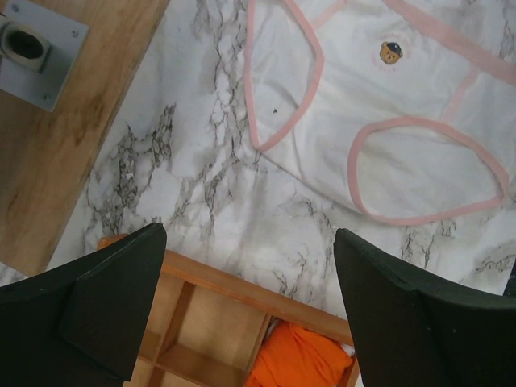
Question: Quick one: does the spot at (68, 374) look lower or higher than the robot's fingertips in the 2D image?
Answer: lower

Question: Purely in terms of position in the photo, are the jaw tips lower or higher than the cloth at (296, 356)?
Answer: higher

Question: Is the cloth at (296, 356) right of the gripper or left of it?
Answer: right

